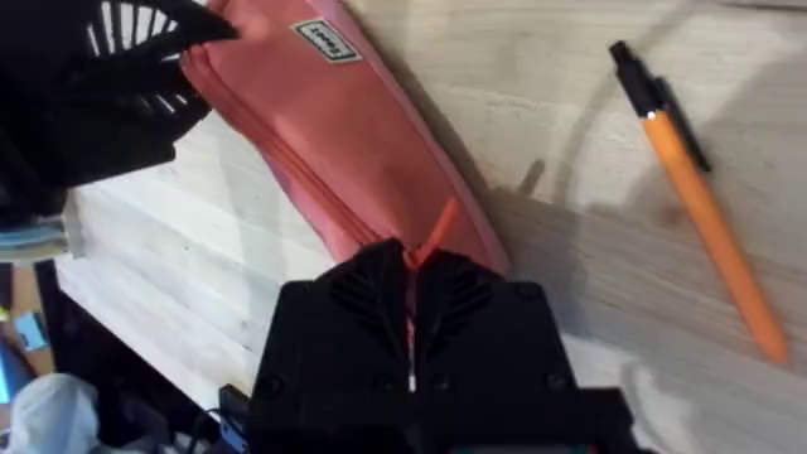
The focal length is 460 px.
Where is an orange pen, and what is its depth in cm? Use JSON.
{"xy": [700, 207], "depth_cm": 18.8}
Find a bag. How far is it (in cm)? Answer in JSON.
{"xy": [341, 133], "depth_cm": 21.2}
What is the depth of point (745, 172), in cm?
18.3
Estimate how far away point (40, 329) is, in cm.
114.0
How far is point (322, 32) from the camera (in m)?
0.242
